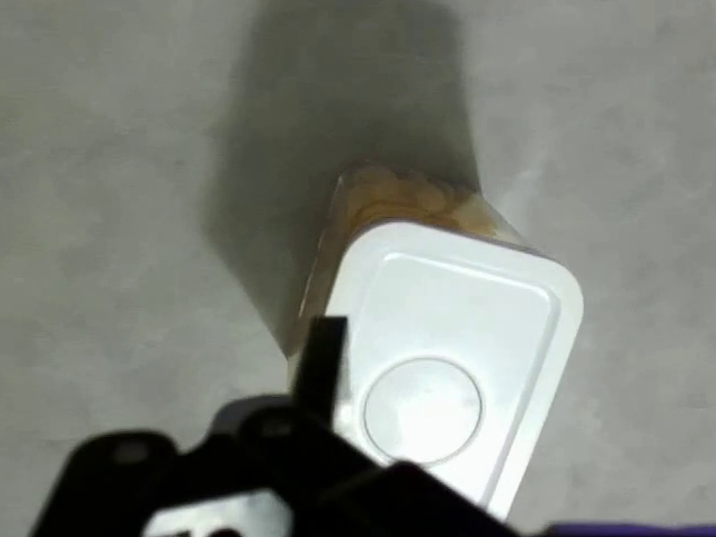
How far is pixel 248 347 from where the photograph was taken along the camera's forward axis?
1.685 feet

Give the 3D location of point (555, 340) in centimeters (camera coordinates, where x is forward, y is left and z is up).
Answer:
(33.6, -8.3, -3.0)

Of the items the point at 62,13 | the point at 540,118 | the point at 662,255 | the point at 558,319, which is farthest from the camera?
the point at 662,255

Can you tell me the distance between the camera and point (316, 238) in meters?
0.493

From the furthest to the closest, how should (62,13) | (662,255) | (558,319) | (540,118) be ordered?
(662,255), (540,118), (62,13), (558,319)

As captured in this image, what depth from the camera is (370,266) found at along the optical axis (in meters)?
0.324

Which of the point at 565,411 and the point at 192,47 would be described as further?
the point at 565,411

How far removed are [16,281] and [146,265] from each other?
0.243 ft

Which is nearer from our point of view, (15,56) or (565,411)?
(15,56)

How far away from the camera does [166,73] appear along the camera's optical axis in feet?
1.507

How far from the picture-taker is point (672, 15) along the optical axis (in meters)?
0.459

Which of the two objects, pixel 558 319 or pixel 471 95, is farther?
pixel 471 95

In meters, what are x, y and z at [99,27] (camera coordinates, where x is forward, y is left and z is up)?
(0.450, 0.138, 0.130)

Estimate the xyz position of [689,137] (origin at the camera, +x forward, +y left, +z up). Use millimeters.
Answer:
(483, -203, 80)

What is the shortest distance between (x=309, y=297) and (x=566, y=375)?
18.4cm

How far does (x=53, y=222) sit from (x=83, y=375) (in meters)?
0.097

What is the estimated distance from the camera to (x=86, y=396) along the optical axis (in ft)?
1.701

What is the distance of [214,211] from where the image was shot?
48.5 centimetres

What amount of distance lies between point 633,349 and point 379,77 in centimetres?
24.3

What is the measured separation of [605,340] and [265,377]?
0.221 metres

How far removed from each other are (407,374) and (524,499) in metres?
0.267

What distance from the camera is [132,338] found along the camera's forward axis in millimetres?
508

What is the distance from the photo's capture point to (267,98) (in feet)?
1.530
